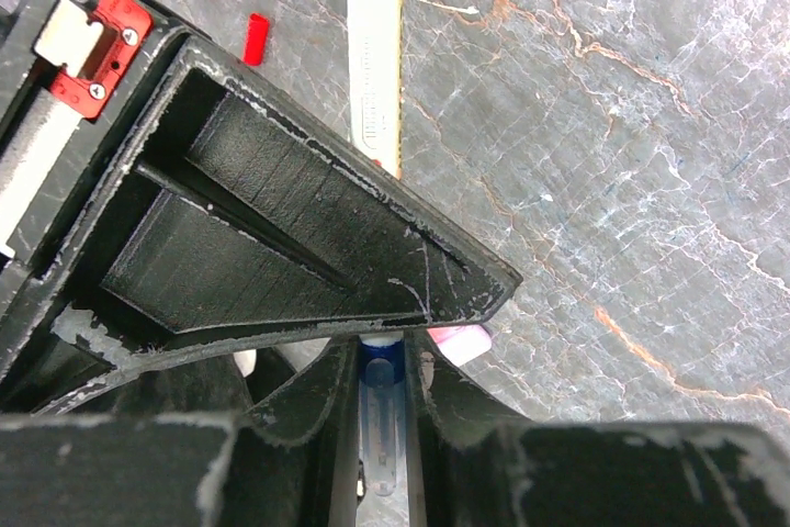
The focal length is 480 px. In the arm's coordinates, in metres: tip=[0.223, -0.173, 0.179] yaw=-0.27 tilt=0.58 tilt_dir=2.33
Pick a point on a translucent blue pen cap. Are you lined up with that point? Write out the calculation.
Translucent blue pen cap: pixel (383, 401)
Going straight down, the gripper lands at: (526, 152)
Offset right in the picture ≈ 0.014 m, ignoring height (the point only appears left of the landing spot because of the viewpoint)
Offset up in the picture ≈ 0.001 m
Picture right, in the arm's axes = (cos(yaw), sin(yaw)) = (cos(-0.27), sin(-0.27)) = (0.964, -0.267)
Picture up, in the arm's axes = (-sin(yaw), cos(yaw)) = (0.267, 0.964)
Move = offset right · picture right + offset up · picture up = 0.014 · (0.964, -0.267) + 0.001 · (0.267, 0.964) = (0.014, -0.003) m
New position = tip + move = (0.223, -0.173) + (0.014, -0.003) = (0.237, -0.176) m
Length of the move = √(0.014² + (-0.003)²) = 0.014 m
Lined up (within 0.02 m)? 0.014 < 0.02, so yes
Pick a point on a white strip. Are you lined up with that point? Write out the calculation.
White strip: pixel (375, 77)
Going straight down, the gripper lands at: (526, 152)
Offset right in the picture ≈ 0.002 m
Offset up in the picture ≈ 0.075 m
Picture right, in the arm's axes = (cos(yaw), sin(yaw)) = (cos(-0.27), sin(-0.27)) = (0.964, -0.267)
Picture up, in the arm's axes = (-sin(yaw), cos(yaw)) = (0.267, 0.964)
Move = offset right · picture right + offset up · picture up = 0.002 · (0.964, -0.267) + 0.075 · (0.267, 0.964) = (0.022, 0.072) m
New position = tip + move = (0.223, -0.173) + (0.022, 0.072) = (0.245, -0.101) m
Length of the move = √(0.022² + 0.072²) = 0.075 m
Lined up (within 0.02 m)? 0.075 ≥ 0.02, so no
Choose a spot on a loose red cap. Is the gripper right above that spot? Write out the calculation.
Loose red cap: pixel (257, 37)
Going straight down, the gripper lands at: (526, 152)
Offset right in the picture ≈ -0.184 m
Offset up in the picture ≈ 0.049 m
Picture right, in the arm's axes = (cos(yaw), sin(yaw)) = (cos(-0.27), sin(-0.27)) = (0.964, -0.267)
Picture up, in the arm's axes = (-sin(yaw), cos(yaw)) = (0.267, 0.964)
Move = offset right · picture right + offset up · picture up = -0.184 · (0.964, -0.267) + 0.049 · (0.267, 0.964) = (-0.164, 0.096) m
New position = tip + move = (0.223, -0.173) + (-0.164, 0.096) = (0.059, -0.077) m
Length of the move = √((-0.164)² + 0.096²) = 0.190 m
Lined up (within 0.02 m)? 0.190 ≥ 0.02, so no
